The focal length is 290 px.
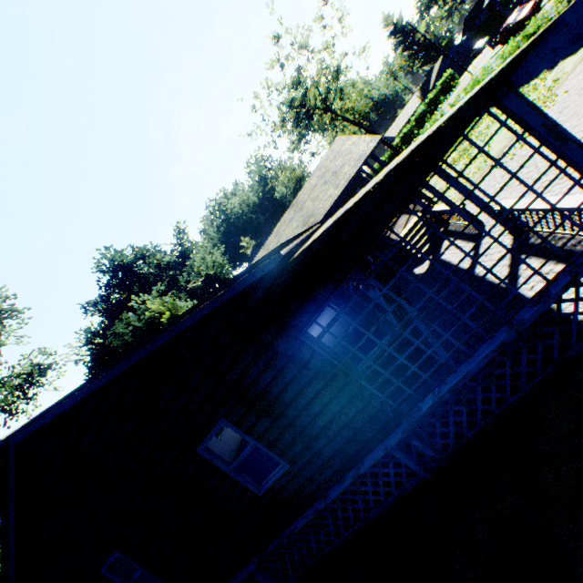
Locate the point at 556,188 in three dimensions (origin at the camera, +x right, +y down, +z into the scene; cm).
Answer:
(674, -264, 743)

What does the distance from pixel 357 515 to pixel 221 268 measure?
42117 mm

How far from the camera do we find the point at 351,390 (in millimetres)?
4949

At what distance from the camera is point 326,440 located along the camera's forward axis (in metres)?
5.29

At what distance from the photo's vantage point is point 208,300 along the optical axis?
4.23m

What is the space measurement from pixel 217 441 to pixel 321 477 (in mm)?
10681

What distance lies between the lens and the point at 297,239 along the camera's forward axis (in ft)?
18.8

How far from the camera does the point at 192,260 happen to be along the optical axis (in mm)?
47750

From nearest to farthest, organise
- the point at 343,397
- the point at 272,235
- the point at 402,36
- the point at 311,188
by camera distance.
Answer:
the point at 343,397, the point at 311,188, the point at 272,235, the point at 402,36

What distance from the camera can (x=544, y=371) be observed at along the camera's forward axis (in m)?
4.51

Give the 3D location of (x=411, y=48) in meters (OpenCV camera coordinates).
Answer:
(31.28, -63.40, 76.12)

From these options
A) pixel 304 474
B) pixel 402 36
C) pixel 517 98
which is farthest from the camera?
pixel 402 36

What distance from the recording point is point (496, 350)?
14.1 feet

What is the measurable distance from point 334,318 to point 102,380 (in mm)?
4164

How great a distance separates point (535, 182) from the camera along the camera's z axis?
3.82 m

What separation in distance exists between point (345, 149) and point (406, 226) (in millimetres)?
5231

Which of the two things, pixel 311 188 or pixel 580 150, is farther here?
pixel 311 188

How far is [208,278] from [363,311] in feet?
146

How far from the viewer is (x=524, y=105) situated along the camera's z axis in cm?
359

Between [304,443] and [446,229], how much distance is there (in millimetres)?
10686

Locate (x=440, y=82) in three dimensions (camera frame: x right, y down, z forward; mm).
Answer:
(27415, -38482, 53656)

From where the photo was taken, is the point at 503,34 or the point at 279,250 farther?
the point at 503,34

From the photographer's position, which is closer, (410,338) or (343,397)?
(410,338)
